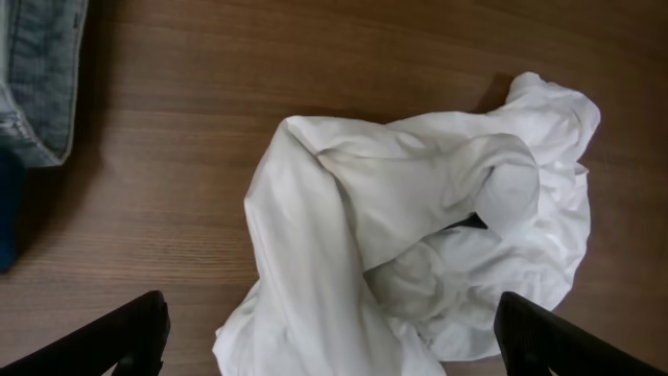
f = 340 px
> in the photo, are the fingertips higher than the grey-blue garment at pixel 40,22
no
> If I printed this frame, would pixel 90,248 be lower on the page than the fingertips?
no
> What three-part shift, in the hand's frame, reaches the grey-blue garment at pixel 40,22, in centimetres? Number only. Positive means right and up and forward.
-20.0, +7.3, +18.4
